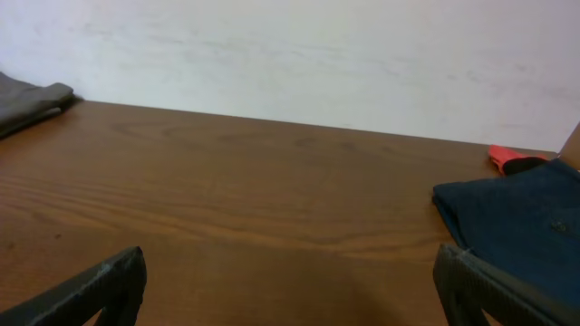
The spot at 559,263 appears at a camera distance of 29.3 cm.
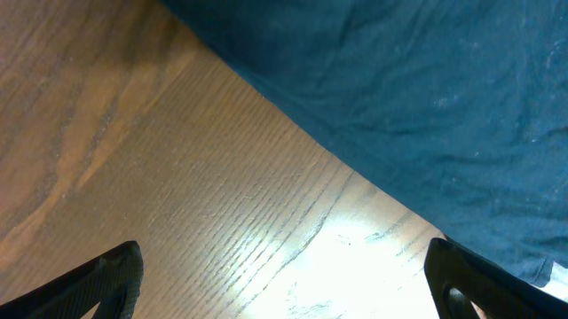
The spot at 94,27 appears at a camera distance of 19.6 cm.
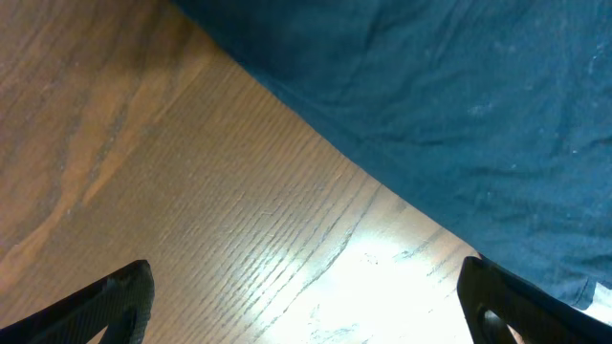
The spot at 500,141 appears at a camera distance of 22.1 cm.
